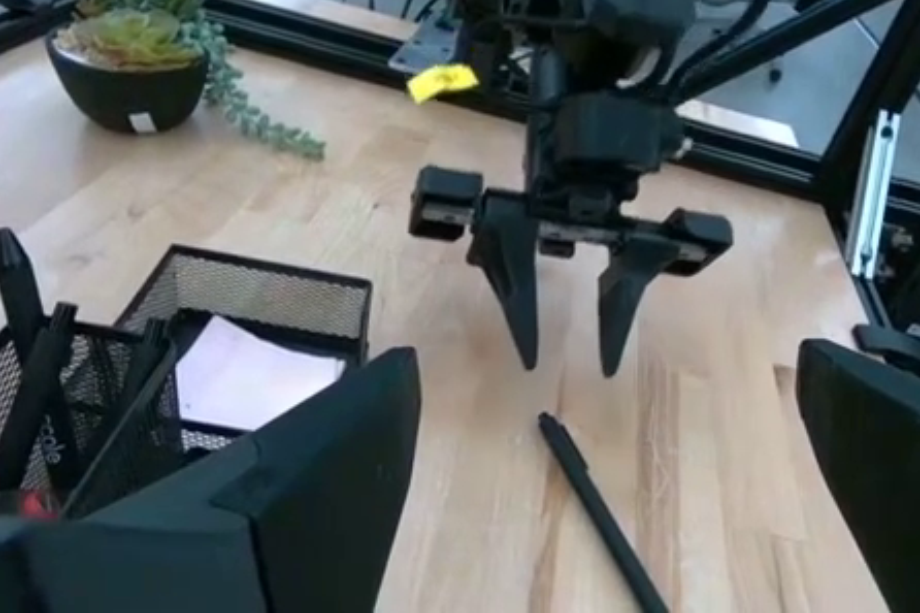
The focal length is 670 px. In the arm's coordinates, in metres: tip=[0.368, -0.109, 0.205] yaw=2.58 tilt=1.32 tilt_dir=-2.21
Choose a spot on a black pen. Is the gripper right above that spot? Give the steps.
Black pen: at (557, 436)
Spot straight below the gripper: below the picture
Error right in the picture: about 0.051 m
Error up in the picture: about 0.148 m
Picture right, in the arm's axes = (cos(yaw), sin(yaw)) = (cos(2.58), sin(2.58)) = (-0.846, 0.533)
Picture up, in the arm's axes = (-sin(yaw), cos(yaw)) = (-0.533, -0.846)
Move = error right * picture right + error up * picture up = 0.051 * (-0.846, 0.533) + 0.148 * (-0.533, -0.846) = (-0.122, -0.098) m
Target = tip + move = (0.368, -0.109) + (-0.122, -0.098) = (0.246, -0.207) m
Length of the move = sqrt((-0.122)^2 + (-0.098)^2) = 0.156 m
Lined up (within 0.02 m)? 0.156 >= 0.02, so no
